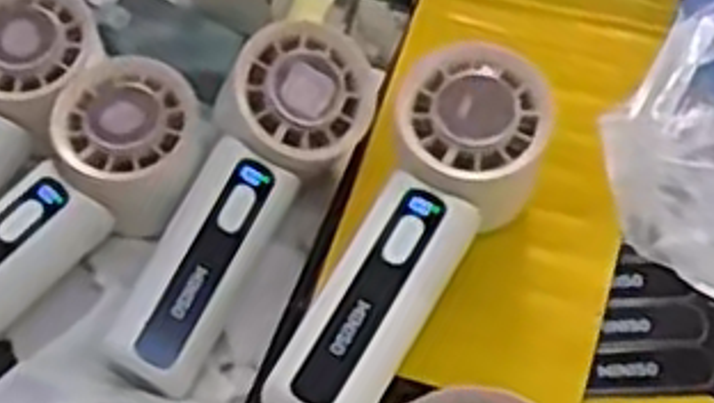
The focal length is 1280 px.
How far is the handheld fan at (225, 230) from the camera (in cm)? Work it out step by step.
Opposite edges: (335, 27), (163, 397)
Real span ≈ 15.8 cm
Span in the image = √((335 − 163)² + (397 − 27)²) = 408 px
Distance from the camera = focal length × real span / span in the image = 1280 × 15.8 / 408 = 49.6 cm
